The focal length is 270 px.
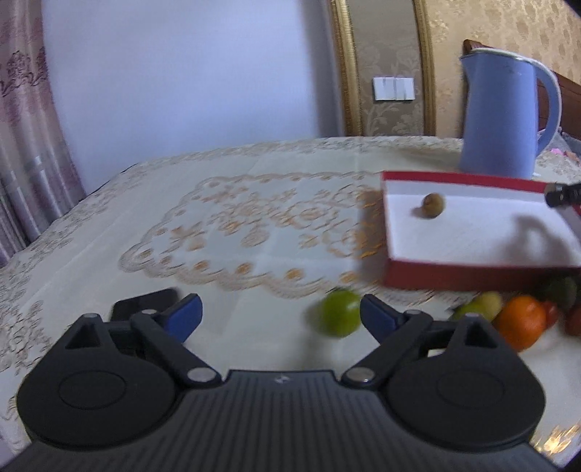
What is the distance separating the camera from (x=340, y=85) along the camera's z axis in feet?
2.83

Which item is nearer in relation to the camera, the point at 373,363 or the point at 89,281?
the point at 373,363

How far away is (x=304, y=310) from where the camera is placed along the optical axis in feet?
0.71

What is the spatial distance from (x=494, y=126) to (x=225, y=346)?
0.47 metres

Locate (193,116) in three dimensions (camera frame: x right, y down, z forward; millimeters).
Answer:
(-350, -455, 971)

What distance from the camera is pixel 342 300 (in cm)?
18.5

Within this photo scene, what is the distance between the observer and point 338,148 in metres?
0.56

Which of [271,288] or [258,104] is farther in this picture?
[258,104]

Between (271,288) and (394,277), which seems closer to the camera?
(394,277)

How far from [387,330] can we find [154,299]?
0.21m

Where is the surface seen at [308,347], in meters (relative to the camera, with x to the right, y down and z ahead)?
(0.019, 0.086, 0.186)

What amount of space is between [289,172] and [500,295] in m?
0.39

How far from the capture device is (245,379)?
5.9 centimetres

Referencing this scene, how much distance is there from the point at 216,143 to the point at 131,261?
826 mm

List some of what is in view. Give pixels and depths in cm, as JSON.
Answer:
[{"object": "small olive-brown fruit", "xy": [431, 204], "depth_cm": 28.7}, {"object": "round green fruit", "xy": [340, 311], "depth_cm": 18.1}, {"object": "red box", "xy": [454, 280], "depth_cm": 19.1}]

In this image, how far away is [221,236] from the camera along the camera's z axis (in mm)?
332

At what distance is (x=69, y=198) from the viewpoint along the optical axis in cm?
99.9

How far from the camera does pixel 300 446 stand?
38 millimetres
